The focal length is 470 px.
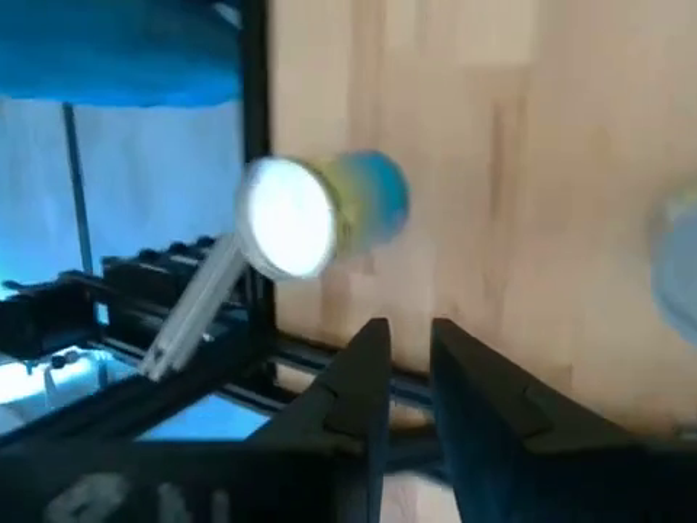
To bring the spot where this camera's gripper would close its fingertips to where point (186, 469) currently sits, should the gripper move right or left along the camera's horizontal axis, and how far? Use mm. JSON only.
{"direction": "left", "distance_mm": 28}

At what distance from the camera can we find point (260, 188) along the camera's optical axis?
0.25m

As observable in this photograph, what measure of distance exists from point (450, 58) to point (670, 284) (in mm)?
181

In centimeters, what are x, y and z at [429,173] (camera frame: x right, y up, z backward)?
(5.3, 5.8, -30.3)

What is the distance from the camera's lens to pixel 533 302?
285mm

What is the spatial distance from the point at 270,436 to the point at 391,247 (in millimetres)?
281

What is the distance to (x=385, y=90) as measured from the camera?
0.31m

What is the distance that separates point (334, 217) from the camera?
0.782 ft

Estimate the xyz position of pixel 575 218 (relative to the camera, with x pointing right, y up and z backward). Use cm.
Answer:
(13.1, 2.5, -26.1)

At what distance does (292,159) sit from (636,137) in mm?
180

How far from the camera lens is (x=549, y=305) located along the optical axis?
28.0cm

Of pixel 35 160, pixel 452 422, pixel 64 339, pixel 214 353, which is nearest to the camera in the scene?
pixel 452 422

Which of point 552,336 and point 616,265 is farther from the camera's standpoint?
point 552,336

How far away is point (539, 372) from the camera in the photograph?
0.965 ft

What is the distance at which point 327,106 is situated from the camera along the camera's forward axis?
33.4 cm

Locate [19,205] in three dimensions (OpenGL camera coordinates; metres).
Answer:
(-1.294, 0.221, -1.886)

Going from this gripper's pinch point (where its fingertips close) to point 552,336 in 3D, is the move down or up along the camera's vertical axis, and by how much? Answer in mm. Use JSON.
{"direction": "down", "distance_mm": 29}

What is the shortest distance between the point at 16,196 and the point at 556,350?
85.49 inches

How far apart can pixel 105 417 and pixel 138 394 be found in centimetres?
2.6

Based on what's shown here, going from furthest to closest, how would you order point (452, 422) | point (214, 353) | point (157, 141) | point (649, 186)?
point (157, 141)
point (214, 353)
point (649, 186)
point (452, 422)

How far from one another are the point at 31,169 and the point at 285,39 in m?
1.84

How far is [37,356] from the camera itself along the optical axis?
0.48 meters

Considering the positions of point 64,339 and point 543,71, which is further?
point 64,339

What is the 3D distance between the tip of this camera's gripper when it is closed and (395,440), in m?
0.19

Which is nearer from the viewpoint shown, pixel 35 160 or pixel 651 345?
pixel 651 345

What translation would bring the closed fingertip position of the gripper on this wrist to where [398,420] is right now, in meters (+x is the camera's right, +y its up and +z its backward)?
(0.022, -0.101, -0.240)

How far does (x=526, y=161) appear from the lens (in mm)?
268
